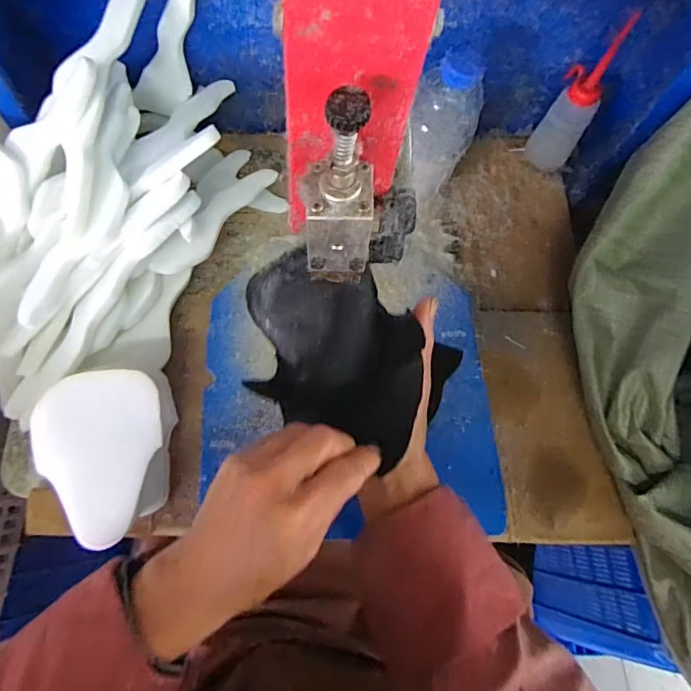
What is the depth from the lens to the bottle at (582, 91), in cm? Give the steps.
Opposite edges: (636, 11), (540, 171)
Real size across the view: about 21.1 cm
Size in the image = sqrt((636 - 540)^2 + (171 - 11)^2) = 187 px
Focal length: about 500 px
Distance from the camera = focal length * real size / size in the image = 500 * 21.1 / 187 = 56.4 cm
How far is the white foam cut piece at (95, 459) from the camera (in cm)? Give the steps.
Opposite edges: (95, 371), (95, 551)
Real size across the view: about 15.4 cm
Size in the image = 551 - 371 = 180 px
Distance from the camera = focal length * real size / size in the image = 500 * 15.4 / 180 = 42.8 cm
